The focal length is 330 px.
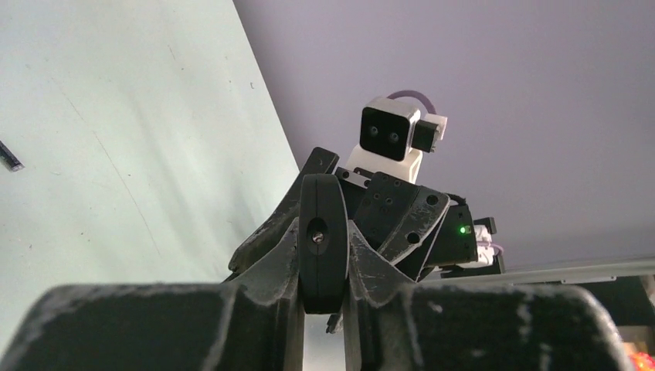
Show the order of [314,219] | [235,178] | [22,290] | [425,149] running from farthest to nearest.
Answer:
[235,178] > [22,290] > [425,149] > [314,219]

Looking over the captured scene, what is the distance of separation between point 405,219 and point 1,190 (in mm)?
403

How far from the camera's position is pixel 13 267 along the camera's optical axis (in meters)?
0.332

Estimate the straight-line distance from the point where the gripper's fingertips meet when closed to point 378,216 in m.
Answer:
0.105

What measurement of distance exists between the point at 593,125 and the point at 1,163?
2.940ft

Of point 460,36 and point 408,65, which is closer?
point 460,36

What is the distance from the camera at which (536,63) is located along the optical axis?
2.063 ft

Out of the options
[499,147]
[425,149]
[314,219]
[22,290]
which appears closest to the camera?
[314,219]

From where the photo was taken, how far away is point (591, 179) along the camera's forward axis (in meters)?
0.661

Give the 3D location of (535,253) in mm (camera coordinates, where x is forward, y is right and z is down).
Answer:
(753, 469, 155)

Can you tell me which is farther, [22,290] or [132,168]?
[132,168]

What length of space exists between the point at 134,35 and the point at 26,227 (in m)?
0.323

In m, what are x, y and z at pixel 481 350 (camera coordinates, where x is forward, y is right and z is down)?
(0.031, 0.014, 0.016)

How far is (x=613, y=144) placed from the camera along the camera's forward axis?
627 millimetres

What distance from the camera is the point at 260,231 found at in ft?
0.674

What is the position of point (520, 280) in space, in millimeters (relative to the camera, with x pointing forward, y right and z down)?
(760, 440, 217)

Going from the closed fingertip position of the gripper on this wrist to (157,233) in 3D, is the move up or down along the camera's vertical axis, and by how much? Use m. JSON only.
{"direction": "down", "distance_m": 0.048}

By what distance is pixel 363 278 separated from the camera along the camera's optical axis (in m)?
0.082

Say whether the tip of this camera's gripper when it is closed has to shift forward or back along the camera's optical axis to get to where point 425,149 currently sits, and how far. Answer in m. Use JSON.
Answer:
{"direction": "forward", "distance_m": 0.116}

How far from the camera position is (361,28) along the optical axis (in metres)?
0.725

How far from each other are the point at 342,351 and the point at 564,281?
539 millimetres

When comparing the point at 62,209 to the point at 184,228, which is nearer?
the point at 62,209

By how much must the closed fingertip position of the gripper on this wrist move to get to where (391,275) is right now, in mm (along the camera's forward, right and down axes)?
(-64, 17, 4)

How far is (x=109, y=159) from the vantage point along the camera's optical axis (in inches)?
17.23

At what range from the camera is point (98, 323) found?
0.033 metres

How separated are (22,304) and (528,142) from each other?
0.826 metres

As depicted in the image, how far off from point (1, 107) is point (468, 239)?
0.499 m
